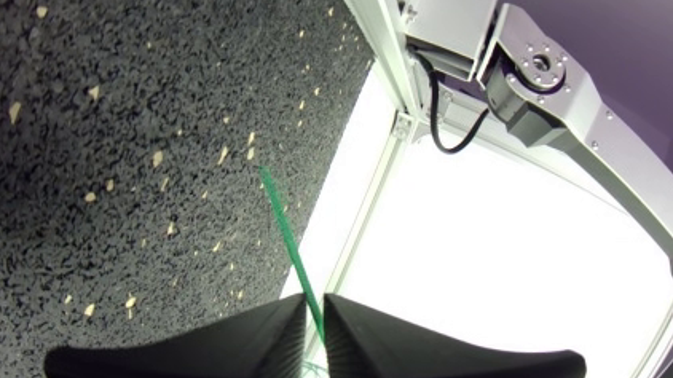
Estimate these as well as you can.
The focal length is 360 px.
The point at column 602, row 224 has a depth from the camera of 0.575 meters.
The camera's distance to the point at column 504, row 56 is greater than its distance to the point at column 171, row 308 by 0.074 meters.
Measured from the camera, the point at column 314, row 160 is 0.258 meters away.
The camera is separated from the point at column 177, row 48 by 0.094 meters.
The point at column 611, row 241 is more remote from the camera than the point at column 176, row 222 by 0.440 meters.
Going straight from the point at column 177, row 48 to the point at column 314, row 160 covers 0.168 meters.
Between the point at column 504, row 56 and the point at column 171, row 308, the distance is 0.254 meters.
